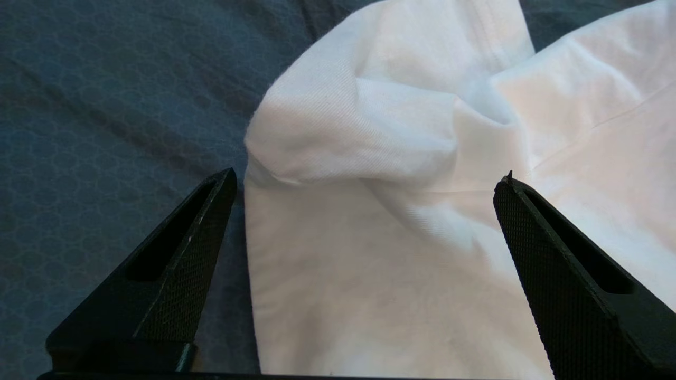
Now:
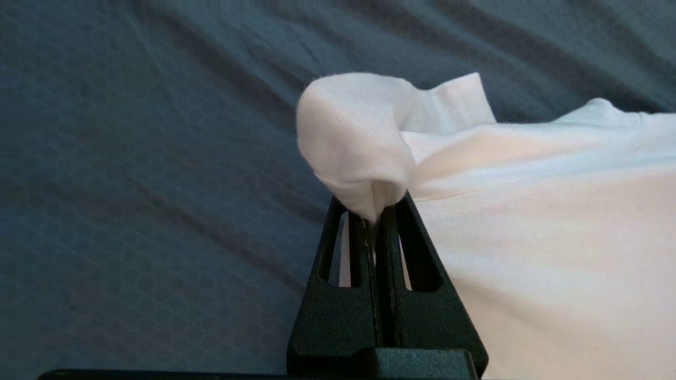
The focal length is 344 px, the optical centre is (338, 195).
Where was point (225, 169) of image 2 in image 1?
[146, 54]
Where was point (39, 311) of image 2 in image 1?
out of view
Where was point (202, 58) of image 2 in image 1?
out of view
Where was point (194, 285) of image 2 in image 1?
[111, 198]
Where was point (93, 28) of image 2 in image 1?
out of view
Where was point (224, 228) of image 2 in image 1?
[148, 128]
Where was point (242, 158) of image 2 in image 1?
[168, 41]
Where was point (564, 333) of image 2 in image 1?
hidden
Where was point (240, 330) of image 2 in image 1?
hidden
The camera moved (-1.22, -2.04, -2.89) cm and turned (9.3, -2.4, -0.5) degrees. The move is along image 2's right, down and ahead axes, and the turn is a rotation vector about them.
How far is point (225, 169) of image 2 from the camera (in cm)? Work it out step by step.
In image 1: (146, 54)
Lens distortion: small
Corrected for the turn = (146, 54) rotated by (-9.3, 2.4, 0.5) degrees = (174, 116)
Disparity in y = 116 - 169 = -53 px
Pixels from centre = 116 - 195 = -79 px
Depth = (focal length * move down - pixels from centre * move ahead) / disparity = (344 * (-2.04) - (-79) * (-2.89)) / (-53) = (-701.76 - 228.31) / (-53) = -930.07 / (-53) = 17.5 cm
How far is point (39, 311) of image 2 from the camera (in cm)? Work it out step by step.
In image 1: out of view, so can't triangulate
Depth ~ 14.0 cm
